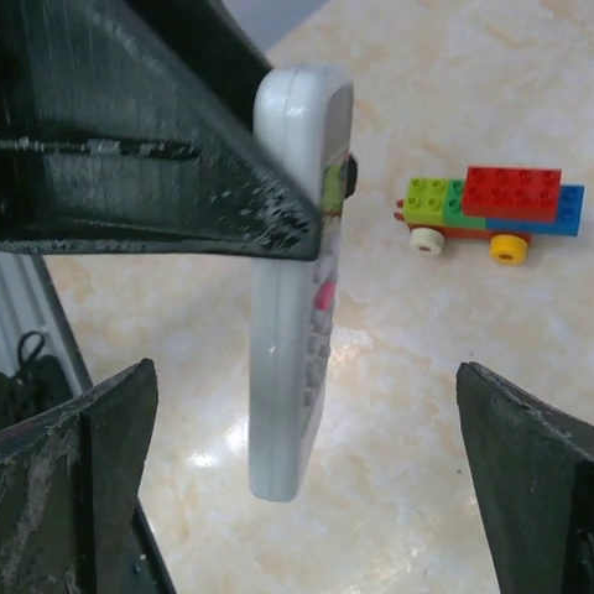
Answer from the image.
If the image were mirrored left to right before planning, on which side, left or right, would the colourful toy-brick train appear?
left
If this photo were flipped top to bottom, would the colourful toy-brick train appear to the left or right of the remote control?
right
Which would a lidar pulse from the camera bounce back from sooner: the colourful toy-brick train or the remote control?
the remote control
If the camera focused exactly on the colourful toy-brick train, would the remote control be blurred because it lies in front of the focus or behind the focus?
in front of the focus
